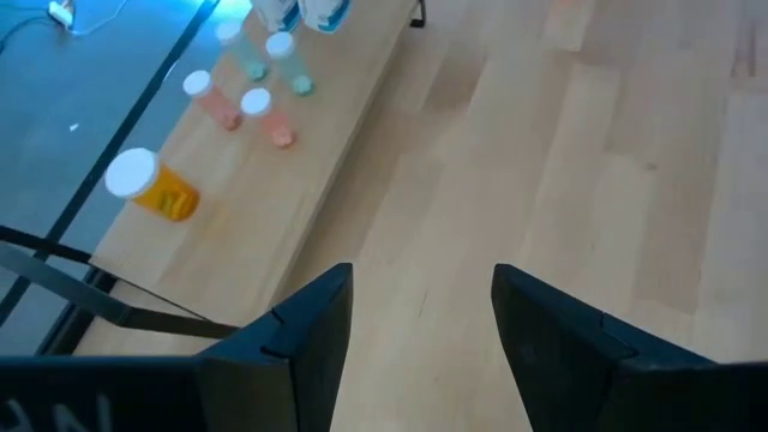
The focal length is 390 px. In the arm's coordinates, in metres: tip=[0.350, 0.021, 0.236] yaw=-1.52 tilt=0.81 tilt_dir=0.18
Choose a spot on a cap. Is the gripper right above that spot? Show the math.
Cap: pixel (135, 167)
Going straight down, the gripper lands at: (440, 368)
Gap right in the image ≈ -0.242 m
Gap up in the image ≈ 0.149 m
Image right, in the arm's axes = (cos(yaw), sin(yaw)) = (cos(-1.52), sin(-1.52)) = (0.051, -0.999)
Image up, in the arm's axes = (-sin(yaw), cos(yaw)) = (0.999, 0.051)
Move = gap right * image right + gap up * image up = -0.242 * (0.051, -0.999) + 0.149 * (0.999, 0.051) = (0.137, 0.249) m
Goal = tip + move = (0.350, 0.021) + (0.137, 0.249) = (0.487, 0.270) m
Length of the move = sqrt(0.137^2 + 0.249^2) = 0.284 m
Lined up (within 0.02 m)? 0.284 >= 0.02, so no
